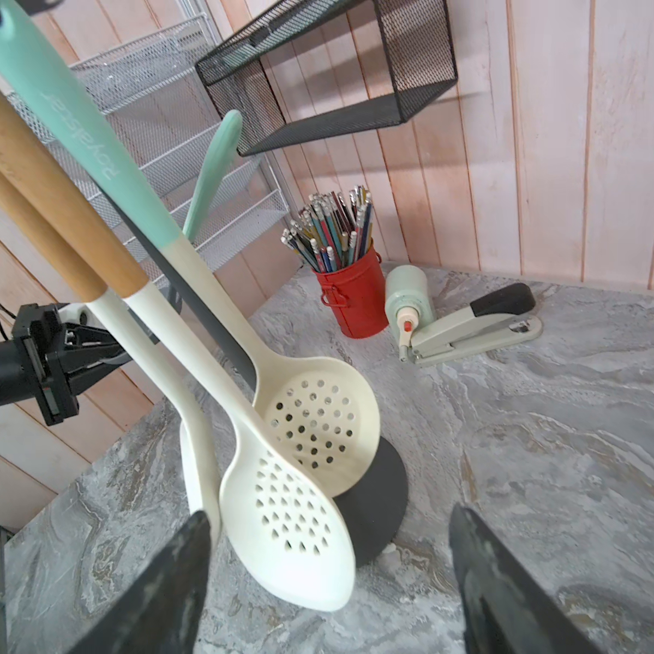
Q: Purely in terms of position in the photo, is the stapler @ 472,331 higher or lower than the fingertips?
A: higher
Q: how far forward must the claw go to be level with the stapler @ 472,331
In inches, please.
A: approximately 12.9 inches
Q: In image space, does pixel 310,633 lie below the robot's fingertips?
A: yes
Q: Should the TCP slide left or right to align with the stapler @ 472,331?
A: right
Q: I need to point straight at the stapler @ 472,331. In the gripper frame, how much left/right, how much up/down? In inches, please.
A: 6.4 inches right, 4.6 inches down
